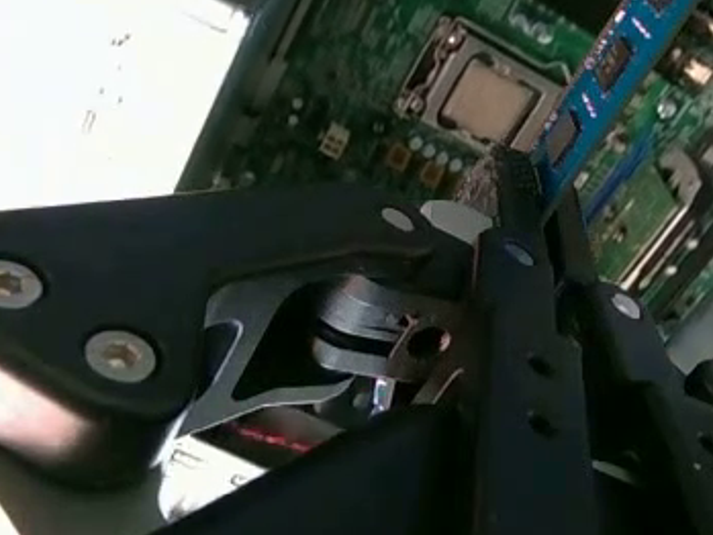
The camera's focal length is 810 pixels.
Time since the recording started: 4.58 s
- What depth would a depth sensor at the camera report for the surface at (593, 111)? [centimeters]
- Roughly 15.2 centimetres.
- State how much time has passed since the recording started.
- 4.58 seconds have passed since the recording started.
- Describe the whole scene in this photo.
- A black mechanical gripper fills much of the foreground, with its fingertips at a blue circuit board carrying dark chips. Behind it is a green computer motherboard with a square metal processor area and various small components. A very bright white area takes up the upper left corner.
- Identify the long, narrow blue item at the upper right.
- It is a blue circuit board with dark chips on it, which looks like a computer memory module.
